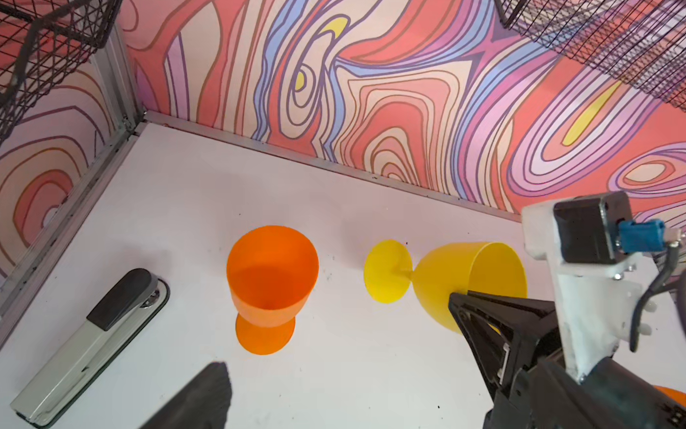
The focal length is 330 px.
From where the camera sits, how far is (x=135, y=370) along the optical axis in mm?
404

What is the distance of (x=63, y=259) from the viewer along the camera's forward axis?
1.454ft

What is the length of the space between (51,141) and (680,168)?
1037 millimetres

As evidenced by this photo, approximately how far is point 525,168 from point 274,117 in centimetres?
48.8

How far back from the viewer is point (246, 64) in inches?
20.37

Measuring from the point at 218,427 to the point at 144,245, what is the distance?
44.5cm

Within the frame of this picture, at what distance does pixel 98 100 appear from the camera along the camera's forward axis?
0.54 metres

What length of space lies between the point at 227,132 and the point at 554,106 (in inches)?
22.54

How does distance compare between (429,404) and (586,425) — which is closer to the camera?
(586,425)

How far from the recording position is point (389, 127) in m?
0.58

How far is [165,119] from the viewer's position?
0.60 metres

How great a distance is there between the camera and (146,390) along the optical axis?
39.7cm

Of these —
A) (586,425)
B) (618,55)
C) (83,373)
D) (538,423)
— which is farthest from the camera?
(618,55)

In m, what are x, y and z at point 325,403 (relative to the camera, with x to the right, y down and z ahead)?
(-0.020, 0.220, 0.428)

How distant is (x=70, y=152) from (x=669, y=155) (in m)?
1.00

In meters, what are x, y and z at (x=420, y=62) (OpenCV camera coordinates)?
(0.120, -0.218, 0.482)

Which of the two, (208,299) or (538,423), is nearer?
(538,423)

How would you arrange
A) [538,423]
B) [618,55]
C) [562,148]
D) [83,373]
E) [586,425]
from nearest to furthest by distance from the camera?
1. [586,425]
2. [538,423]
3. [83,373]
4. [618,55]
5. [562,148]

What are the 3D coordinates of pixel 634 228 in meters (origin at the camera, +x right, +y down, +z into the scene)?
(0.140, 0.007, 0.145)

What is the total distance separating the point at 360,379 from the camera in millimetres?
451

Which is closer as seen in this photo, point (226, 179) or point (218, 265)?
point (218, 265)

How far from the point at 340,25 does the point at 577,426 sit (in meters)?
0.49

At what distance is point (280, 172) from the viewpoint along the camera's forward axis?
593 millimetres
